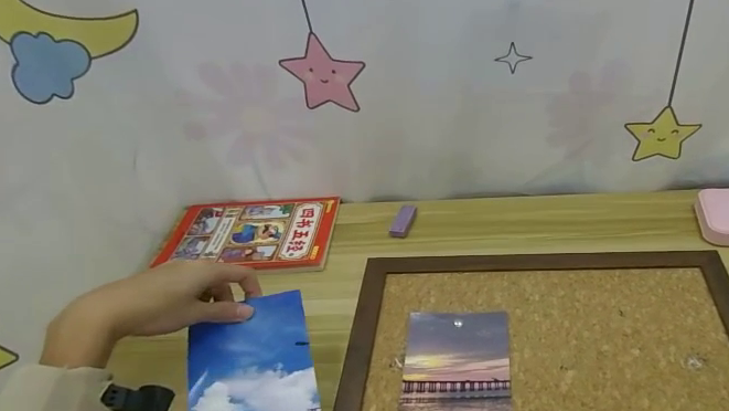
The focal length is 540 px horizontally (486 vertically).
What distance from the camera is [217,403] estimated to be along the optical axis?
468mm

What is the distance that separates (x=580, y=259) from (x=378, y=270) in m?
0.231

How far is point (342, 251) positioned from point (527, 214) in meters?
0.237

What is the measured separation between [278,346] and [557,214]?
378 millimetres

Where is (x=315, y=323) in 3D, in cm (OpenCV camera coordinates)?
(-5.0, 13.7, 57.9)

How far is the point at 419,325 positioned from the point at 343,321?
0.081 metres

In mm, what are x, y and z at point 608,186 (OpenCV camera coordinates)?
(318, -29, 668)

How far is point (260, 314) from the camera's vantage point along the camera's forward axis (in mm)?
519

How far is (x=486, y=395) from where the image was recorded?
0.474m

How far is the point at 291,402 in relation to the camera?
467 millimetres

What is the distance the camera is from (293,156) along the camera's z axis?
718mm

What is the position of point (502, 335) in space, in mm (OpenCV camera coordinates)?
(136, 144, 518)

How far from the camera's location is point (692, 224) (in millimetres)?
595

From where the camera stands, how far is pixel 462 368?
1.637 ft

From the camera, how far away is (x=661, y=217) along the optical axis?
0.613 m

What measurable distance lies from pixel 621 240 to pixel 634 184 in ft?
0.367

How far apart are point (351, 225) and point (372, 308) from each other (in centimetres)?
16.2

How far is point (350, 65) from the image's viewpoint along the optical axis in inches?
24.16

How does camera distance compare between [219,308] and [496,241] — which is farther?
[496,241]
